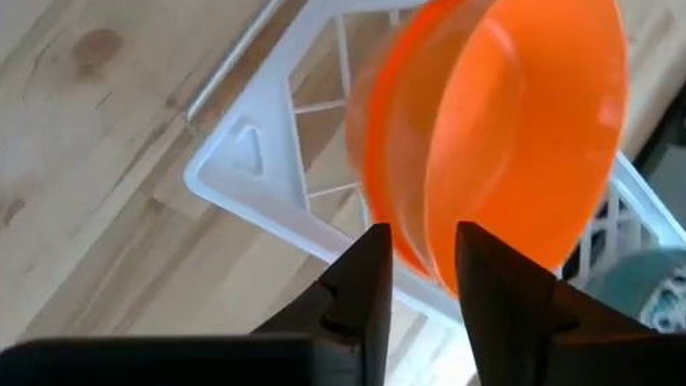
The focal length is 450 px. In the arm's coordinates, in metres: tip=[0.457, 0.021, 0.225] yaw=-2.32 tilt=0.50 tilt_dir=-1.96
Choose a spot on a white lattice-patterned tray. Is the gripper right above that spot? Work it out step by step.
White lattice-patterned tray: pixel (281, 151)
Spot straight below the gripper: (362, 202)
Offset right in the picture ≈ -0.014 m
Offset up in the picture ≈ 0.010 m
Picture right, in the arm's axes = (cos(yaw), sin(yaw)) = (cos(-2.32), sin(-2.32)) = (-0.681, -0.732)
Picture up, in the arm's axes = (-sin(yaw), cos(yaw)) = (0.732, -0.681)
Move = offset right * picture right + offset up * picture up = -0.014 * (-0.681, -0.732) + 0.010 * (0.732, -0.681) = (0.017, 0.003) m
Goal = tip + move = (0.457, 0.021) + (0.017, 0.003) = (0.474, 0.024) m
Length of the move = sqrt(0.017^2 + 0.003^2) = 0.017 m
Lined up (within 0.02 m)? 0.017 < 0.02, so yes
